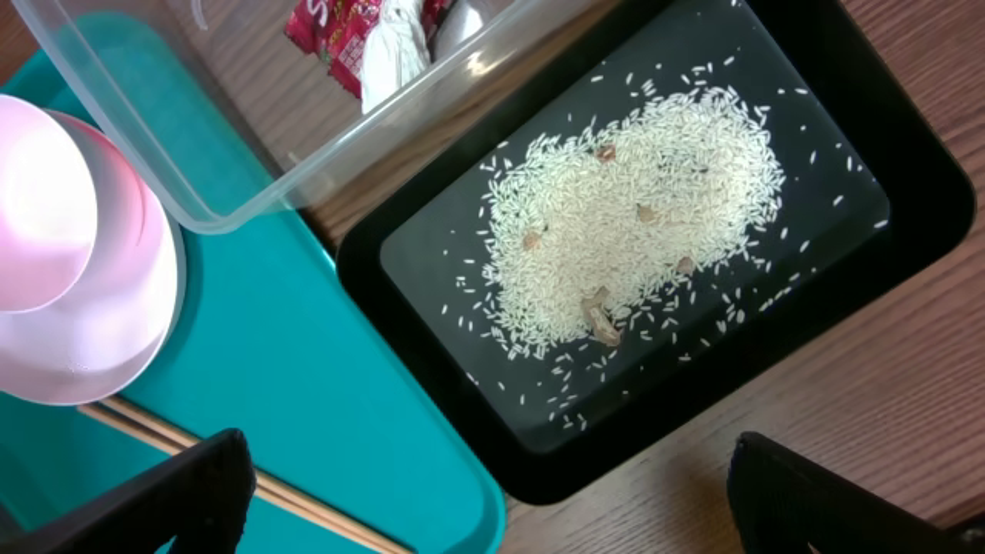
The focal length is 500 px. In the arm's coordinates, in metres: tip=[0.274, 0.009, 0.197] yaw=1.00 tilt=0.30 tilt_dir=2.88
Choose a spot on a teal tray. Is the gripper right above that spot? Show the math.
Teal tray: pixel (274, 367)
Going straight down, the gripper lands at: (521, 283)
Gap right in the picture ≈ -0.160 m
Gap up in the picture ≈ -0.060 m
Picture right, in the arm's axes = (cos(yaw), sin(yaw)) = (cos(1.00), sin(1.00)) = (0.540, 0.841)
Picture up, in the arm's axes = (-sin(yaw), cos(yaw)) = (-0.841, 0.540)
Move = gap right × picture right + gap up × picture up = -0.160 × (0.540, 0.841) + (-0.060) × (-0.841, 0.540) = (-0.036, -0.167) m
Target = tip + move = (0.274, 0.009) + (-0.036, -0.167) = (0.238, -0.158) m
Distance to move = √((-0.036)² + (-0.167)²) = 0.171 m
Lined up (within 0.02 m)? 0.171 ≥ 0.02, so no
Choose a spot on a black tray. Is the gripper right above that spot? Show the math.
Black tray: pixel (545, 459)
Going straight down, the gripper lands at: (521, 283)
Gap right in the picture ≈ 0.017 m
Gap up in the picture ≈ -0.109 m
Picture right, in the arm's axes = (cos(yaw), sin(yaw)) = (cos(1.00), sin(1.00)) = (0.540, 0.841)
Picture up, in the arm's axes = (-sin(yaw), cos(yaw)) = (-0.841, 0.540)
Move = gap right × picture right + gap up × picture up = 0.017 × (0.540, 0.841) + (-0.109) × (-0.841, 0.540) = (0.101, -0.045) m
Target = tip + move = (0.274, 0.009) + (0.101, -0.045) = (0.375, -0.036) m
Distance to move = √(0.101² + (-0.045)²) = 0.111 m
Lined up (within 0.02 m)? 0.111 ≥ 0.02, so no
